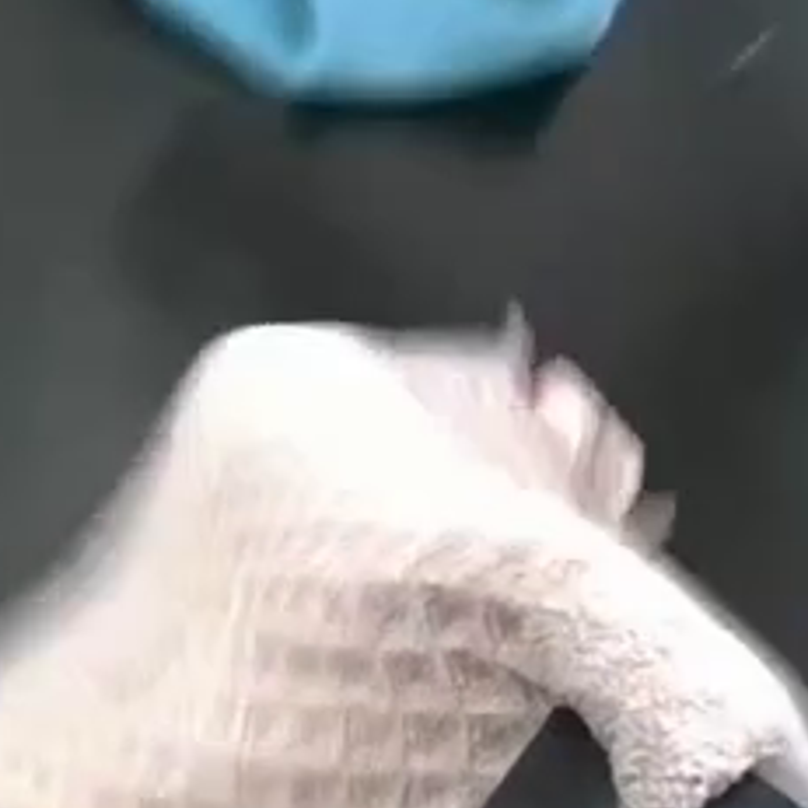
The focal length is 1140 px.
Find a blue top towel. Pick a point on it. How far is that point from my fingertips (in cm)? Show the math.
Where the fingertips would meet: pixel (621, 769), depth ≈ 11.0 cm
Blue top towel: pixel (355, 15), depth ≈ 31.0 cm
Ahead = object depth - fingertip depth = 31.0 - 11.0 = 20.0 cm
Right of the fingertips ≈ -5.5 cm
Down from the fingertips ≈ -17.2 cm
Straight-line distance = sqrt(ahead^2 + right^2 + down^2) = sqrt(20.0^2 + (-5.5)^2 + (-17.2)^2) = 26.9 cm
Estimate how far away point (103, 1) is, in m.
0.296
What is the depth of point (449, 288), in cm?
29.9
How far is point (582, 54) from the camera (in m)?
0.342
